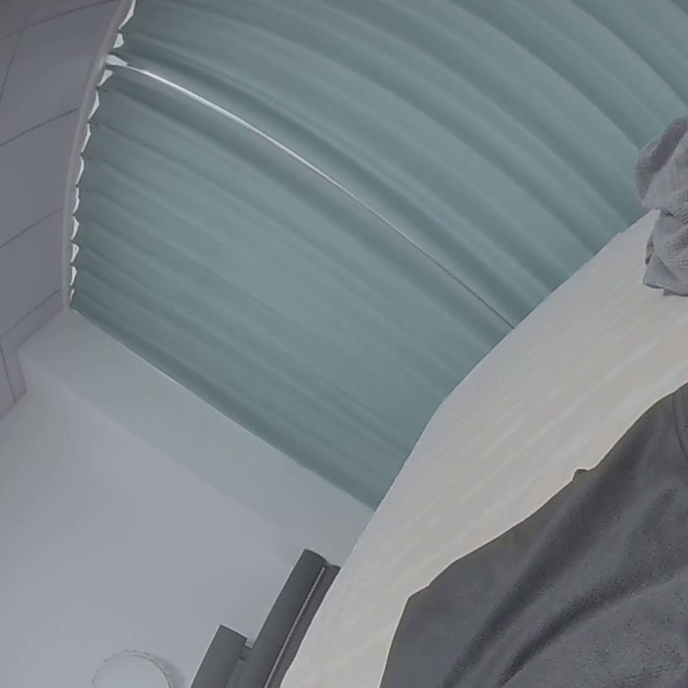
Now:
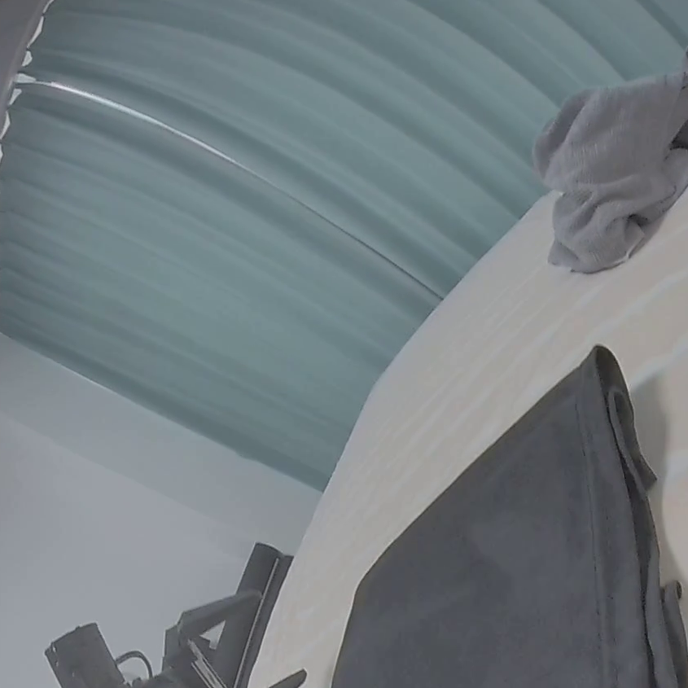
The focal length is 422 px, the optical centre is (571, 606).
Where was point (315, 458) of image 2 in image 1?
[370, 476]
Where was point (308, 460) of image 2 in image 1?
[363, 477]
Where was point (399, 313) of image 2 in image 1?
[470, 337]
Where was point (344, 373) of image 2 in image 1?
[409, 392]
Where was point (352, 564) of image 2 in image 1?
[407, 573]
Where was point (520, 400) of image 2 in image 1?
[614, 414]
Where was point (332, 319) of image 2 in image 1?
[402, 338]
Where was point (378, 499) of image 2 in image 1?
[441, 510]
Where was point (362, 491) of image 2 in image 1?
[423, 503]
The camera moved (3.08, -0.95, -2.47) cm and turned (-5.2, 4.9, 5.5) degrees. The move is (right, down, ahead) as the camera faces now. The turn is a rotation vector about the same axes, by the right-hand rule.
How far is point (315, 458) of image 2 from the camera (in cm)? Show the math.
Same point in image 1: (370, 476)
Lens distortion: too large to triangulate
Depth: about 213.5 cm
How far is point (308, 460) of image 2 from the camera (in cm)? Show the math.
Same point in image 1: (363, 477)
Lens distortion: too large to triangulate
Depth: about 213.5 cm
